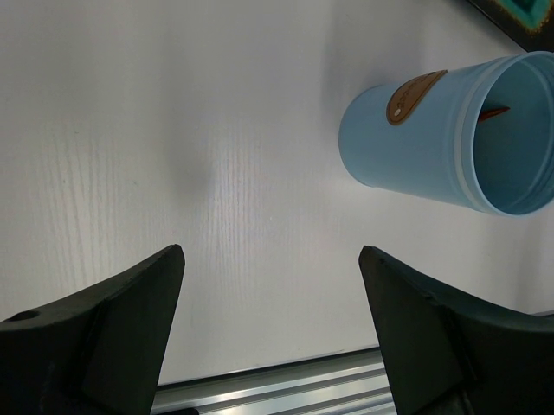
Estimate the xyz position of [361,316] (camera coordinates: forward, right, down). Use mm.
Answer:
(392, 97, 123)

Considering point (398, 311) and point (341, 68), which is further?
point (341, 68)

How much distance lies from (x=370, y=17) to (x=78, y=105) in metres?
0.273

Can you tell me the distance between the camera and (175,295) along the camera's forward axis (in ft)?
0.451

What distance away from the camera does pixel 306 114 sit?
32.1cm

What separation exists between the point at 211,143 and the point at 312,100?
0.341 ft

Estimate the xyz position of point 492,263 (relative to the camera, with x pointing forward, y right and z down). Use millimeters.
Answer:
(451, 289, 71)

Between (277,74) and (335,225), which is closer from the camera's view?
(277,74)

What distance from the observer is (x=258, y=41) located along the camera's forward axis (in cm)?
29.2

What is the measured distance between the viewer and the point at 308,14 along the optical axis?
0.992ft

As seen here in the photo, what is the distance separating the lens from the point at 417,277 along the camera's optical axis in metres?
0.106

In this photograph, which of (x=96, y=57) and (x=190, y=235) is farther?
(x=190, y=235)

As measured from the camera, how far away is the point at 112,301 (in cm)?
8.5

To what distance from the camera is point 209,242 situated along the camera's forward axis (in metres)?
0.313

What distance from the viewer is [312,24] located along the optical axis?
305mm

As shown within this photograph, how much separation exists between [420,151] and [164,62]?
0.691 ft

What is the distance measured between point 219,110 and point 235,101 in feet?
0.052
